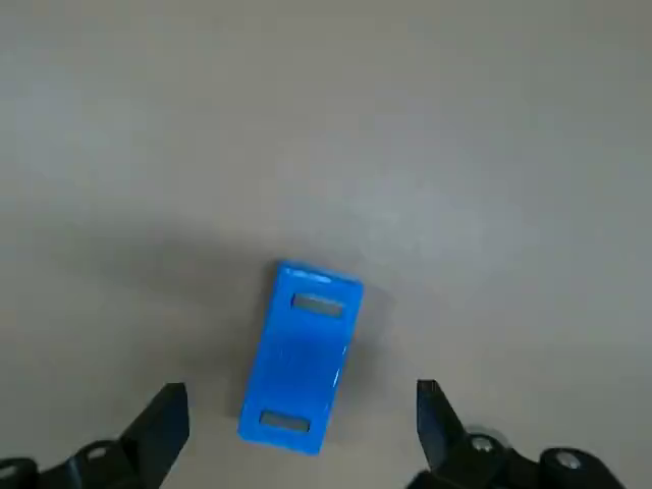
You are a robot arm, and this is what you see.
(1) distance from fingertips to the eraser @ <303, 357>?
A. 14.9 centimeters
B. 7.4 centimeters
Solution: B. 7.4 centimeters
